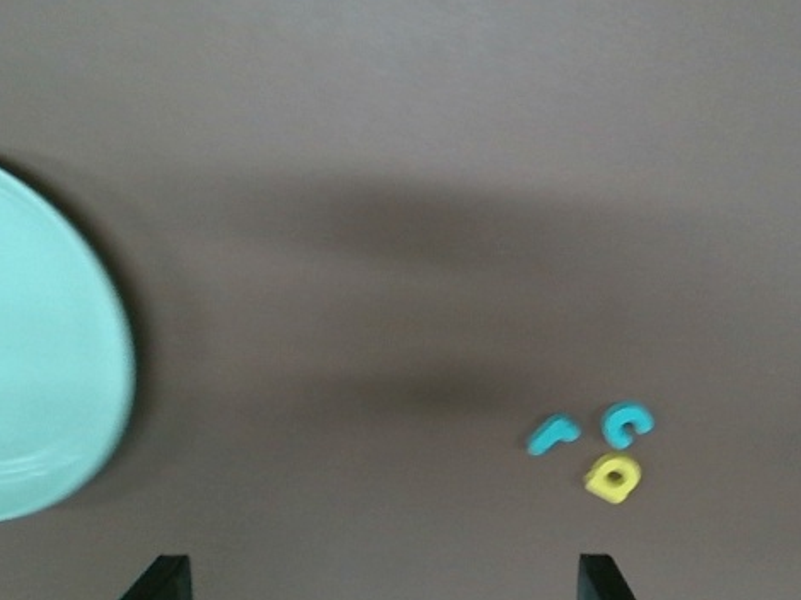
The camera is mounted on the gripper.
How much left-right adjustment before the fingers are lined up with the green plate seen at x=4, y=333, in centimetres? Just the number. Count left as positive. +20.3
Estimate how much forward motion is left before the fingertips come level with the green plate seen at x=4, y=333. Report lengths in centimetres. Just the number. 16.9
